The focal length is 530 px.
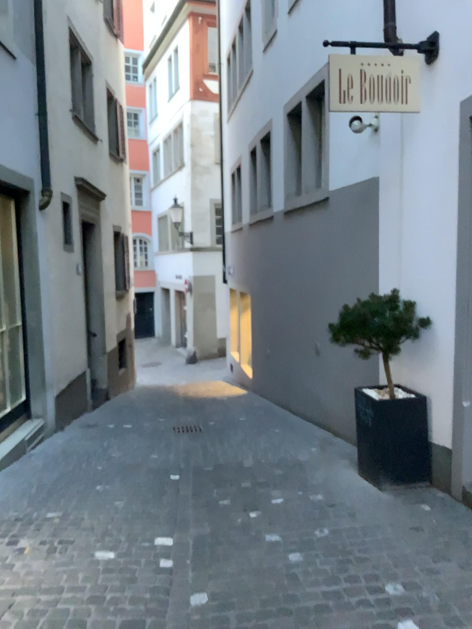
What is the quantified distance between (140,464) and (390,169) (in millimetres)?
3495

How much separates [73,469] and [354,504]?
252 cm

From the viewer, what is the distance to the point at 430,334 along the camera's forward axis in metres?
4.04

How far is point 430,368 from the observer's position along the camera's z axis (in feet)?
13.3

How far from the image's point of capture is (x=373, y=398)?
4.26 meters

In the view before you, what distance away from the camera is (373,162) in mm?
4391

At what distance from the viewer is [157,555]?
120 inches

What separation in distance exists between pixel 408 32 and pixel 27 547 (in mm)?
4558

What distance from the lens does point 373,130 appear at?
13.1 ft

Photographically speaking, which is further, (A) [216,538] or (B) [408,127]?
(B) [408,127]

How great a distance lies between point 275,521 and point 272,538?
0.28m

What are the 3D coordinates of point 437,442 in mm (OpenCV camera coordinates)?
(1532, 1019, 3988)

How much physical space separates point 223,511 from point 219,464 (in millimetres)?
1222

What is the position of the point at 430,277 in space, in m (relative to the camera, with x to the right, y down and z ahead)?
(1.49, -0.23, 4.03)

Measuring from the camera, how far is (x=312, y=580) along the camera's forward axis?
2.69 metres

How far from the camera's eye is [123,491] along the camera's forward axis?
165 inches

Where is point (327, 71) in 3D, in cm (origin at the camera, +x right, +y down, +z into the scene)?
(67, -172, 384)

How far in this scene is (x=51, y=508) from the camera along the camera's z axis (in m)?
3.77

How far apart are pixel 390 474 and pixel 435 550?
3.69ft
